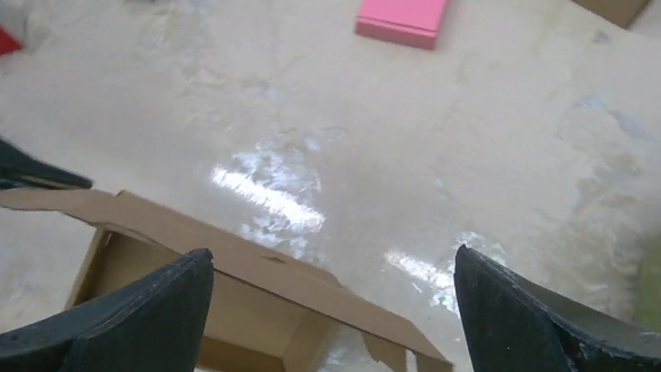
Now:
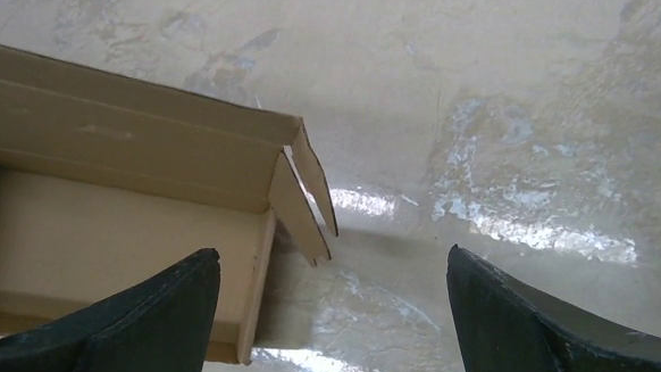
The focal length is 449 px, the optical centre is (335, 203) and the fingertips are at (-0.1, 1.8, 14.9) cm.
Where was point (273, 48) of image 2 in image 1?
[337, 142]
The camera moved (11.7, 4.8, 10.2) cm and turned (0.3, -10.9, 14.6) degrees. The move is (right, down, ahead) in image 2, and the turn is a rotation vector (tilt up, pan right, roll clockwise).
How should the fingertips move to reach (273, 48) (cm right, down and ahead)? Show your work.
Same point in image 1: (337, 142)
Lens distortion: small
Without the rotation = (337, 142) rotated by (-0.3, 10.9, -14.6) degrees = (407, 134)
Disparity in x = 407 − 273 = 134 px
Pixels from centre = 407 − 335 = 72 px
Depth = (focal length × move right − pixels from centre × move ahead) ÷ disparity = (449 × 11.7 − 72 × 10.2) ÷ 134 = (5253.3 − 734.4) ÷ 134 = 4518.9 ÷ 134 = 33.7 cm
Right of the camera = (x − centre x) × depth ÷ focal length = (273 − 335) × 33.7 ÷ 449 = -4.7 cm
Down from the camera = (y − centre y) × depth ÷ focal length = (48 − 203) × 33.7 ÷ 449 = -11.6 cm
Offset = (right, down, depth) − fingertips = (-4.7, -11.6, 33.7) − (-0.1, 1.8, 14.9) = (-4.6, -13.4, 18.8) cm
Between the fingers? no
